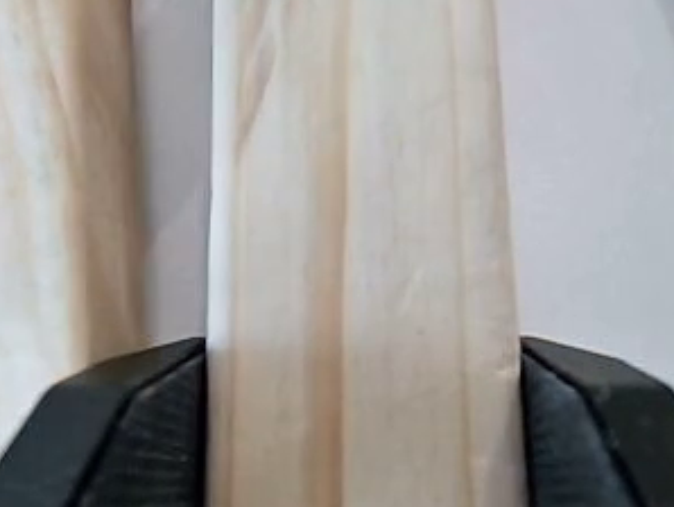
Q: Depth estimate for pixel (433,243), please. Use centimetres. Just the number.
A: 8.9
Q: Is pixel (148,157) less than 30 cm away from where the picture was taken?
A: yes
Q: From where this photo was taken, how far away is pixel (462,261) in centimetres? Just the number.
A: 8.8
Q: Need depth of pixel (496,370) from the camera. Use centimetres. Just the number.
A: 8.4
Q: Looking at this photo, what's the depth of pixel (231,127) in centimetres? Just the number.
A: 9.4
Q: What's the camera depth reading for pixel (317,57) in centimetres? Just the number.
A: 9.5
Q: Tell me if pixel (91,132) is nearer to the camera than 7 cm.
A: no
